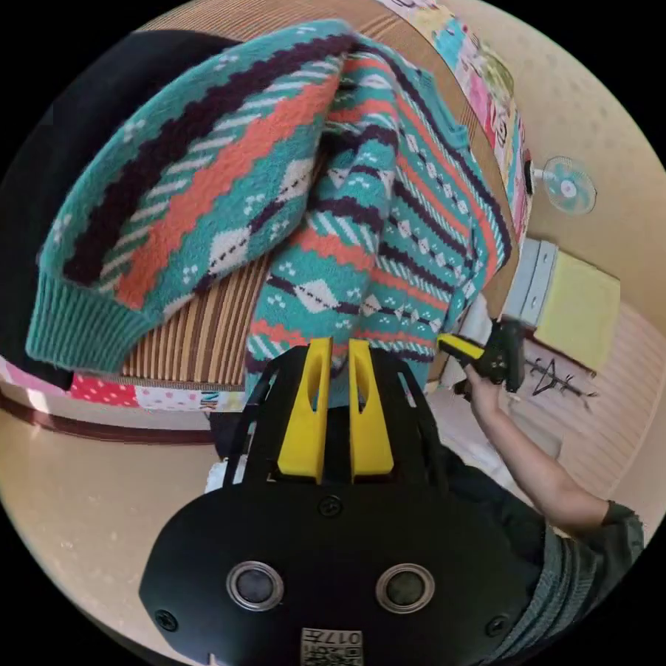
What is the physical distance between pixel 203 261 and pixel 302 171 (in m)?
0.110

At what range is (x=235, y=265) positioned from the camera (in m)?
0.172

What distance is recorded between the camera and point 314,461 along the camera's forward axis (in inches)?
2.42

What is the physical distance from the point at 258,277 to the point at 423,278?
0.353 metres

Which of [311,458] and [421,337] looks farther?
[421,337]

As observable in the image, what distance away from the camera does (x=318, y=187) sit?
19.0 cm

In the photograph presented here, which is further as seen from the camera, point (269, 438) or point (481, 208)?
point (481, 208)

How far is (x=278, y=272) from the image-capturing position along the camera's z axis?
205 millimetres

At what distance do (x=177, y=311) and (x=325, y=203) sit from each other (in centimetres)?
19.1

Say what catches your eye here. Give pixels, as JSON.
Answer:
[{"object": "sweater", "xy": [366, 227]}, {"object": "brown striped mat", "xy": [196, 331]}]

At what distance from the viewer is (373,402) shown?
0.081 metres

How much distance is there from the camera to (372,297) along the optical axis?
34.5 cm

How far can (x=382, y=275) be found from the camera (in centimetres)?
34.1

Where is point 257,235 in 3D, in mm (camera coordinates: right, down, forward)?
(-64, -82, 158)

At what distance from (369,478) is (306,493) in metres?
0.023

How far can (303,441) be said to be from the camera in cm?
6.7

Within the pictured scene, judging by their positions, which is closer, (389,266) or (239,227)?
(239,227)

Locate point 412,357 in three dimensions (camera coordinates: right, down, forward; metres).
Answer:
(0.200, 0.061, 0.495)
